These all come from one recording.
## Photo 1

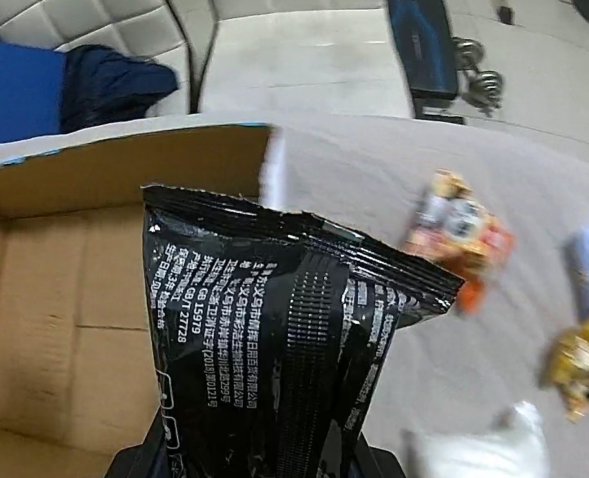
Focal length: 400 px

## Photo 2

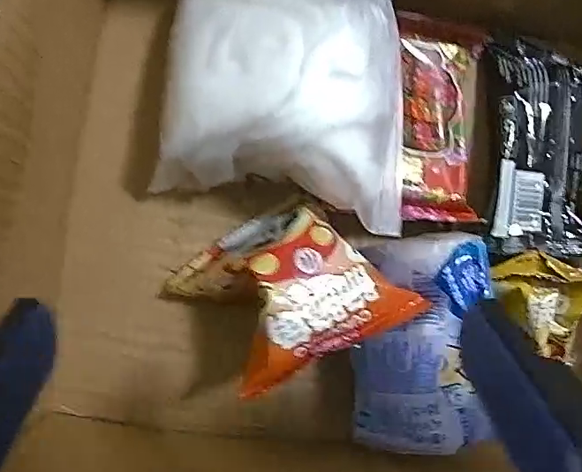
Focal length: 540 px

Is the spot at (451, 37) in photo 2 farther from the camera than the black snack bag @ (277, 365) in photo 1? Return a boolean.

true

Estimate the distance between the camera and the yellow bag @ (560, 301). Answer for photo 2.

approximately 232 mm

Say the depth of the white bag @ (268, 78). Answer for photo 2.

approximately 209 mm

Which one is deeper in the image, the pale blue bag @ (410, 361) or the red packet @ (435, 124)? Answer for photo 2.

the red packet

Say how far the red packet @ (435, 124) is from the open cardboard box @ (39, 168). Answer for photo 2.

approximately 189 mm

